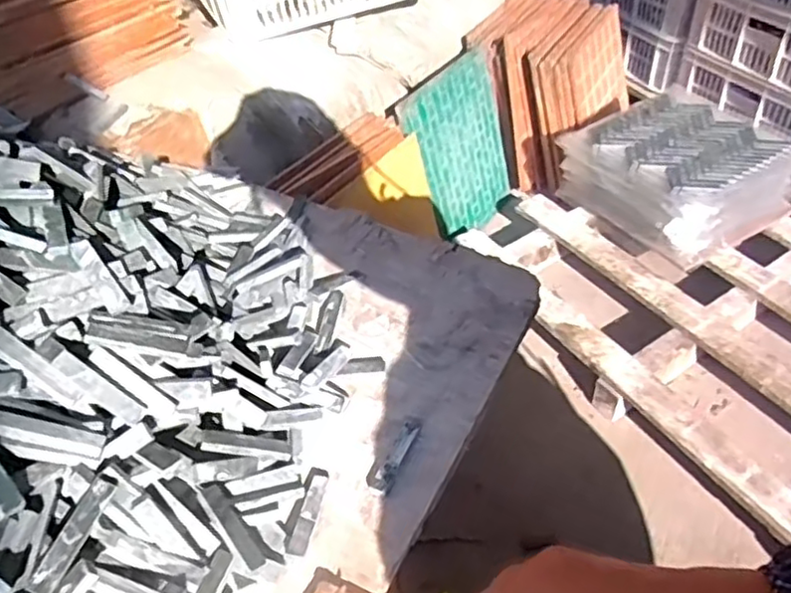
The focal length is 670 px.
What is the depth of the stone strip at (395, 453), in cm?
48.7
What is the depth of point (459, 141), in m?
1.268
